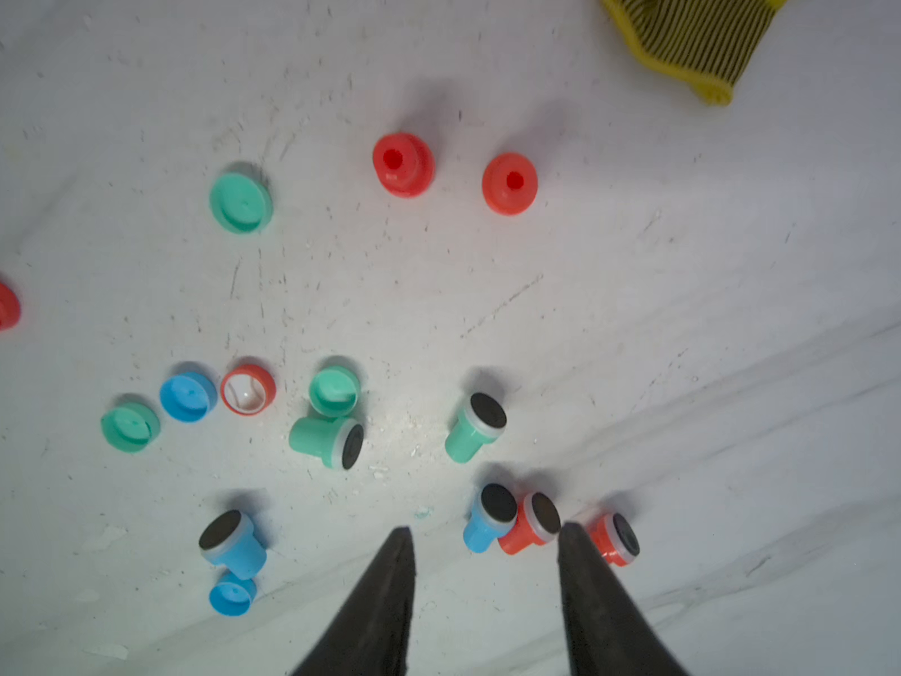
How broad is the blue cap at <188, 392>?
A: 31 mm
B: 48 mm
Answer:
A
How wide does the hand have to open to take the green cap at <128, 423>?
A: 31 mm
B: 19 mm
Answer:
A
